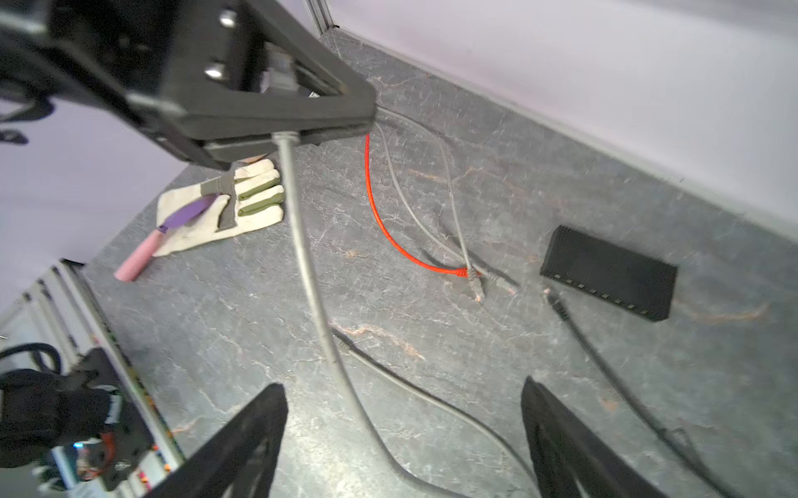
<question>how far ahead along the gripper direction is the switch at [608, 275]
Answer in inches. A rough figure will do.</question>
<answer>9 inches or so.</answer>
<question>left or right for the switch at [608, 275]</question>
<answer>Right, I think.</answer>
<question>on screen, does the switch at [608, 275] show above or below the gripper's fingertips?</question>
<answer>The switch at [608, 275] appears above the gripper's fingertips in the image.</answer>
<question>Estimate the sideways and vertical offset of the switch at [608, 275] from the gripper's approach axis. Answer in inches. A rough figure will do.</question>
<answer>Move the gripper 10 inches to the right and 4 inches down.</answer>
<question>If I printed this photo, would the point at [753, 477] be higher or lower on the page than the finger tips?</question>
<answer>The point at [753, 477] is lower in the photo.</answer>
